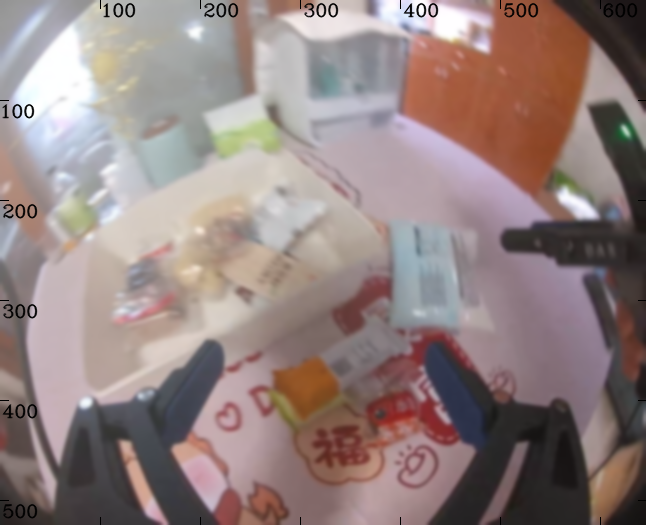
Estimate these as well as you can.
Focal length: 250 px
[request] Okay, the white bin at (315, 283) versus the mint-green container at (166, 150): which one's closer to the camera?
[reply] the white bin
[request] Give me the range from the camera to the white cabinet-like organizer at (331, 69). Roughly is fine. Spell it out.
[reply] fourteen inches
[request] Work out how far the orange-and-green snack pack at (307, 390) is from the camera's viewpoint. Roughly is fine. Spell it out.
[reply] seven inches
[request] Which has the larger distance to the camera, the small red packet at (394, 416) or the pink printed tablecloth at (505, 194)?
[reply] the pink printed tablecloth
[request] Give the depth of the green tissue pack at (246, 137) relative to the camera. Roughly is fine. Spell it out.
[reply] seventeen inches
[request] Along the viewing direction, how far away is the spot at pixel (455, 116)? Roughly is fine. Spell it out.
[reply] fifty-six inches
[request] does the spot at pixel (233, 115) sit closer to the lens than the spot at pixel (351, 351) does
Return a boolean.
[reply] false
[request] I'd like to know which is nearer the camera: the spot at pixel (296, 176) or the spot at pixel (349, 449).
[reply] the spot at pixel (349, 449)
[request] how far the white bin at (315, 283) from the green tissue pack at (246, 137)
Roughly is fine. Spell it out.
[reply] fifteen inches
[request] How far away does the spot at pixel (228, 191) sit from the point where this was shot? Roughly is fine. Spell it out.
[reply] fourteen inches
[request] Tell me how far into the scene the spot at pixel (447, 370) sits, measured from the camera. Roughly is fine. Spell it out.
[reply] three inches
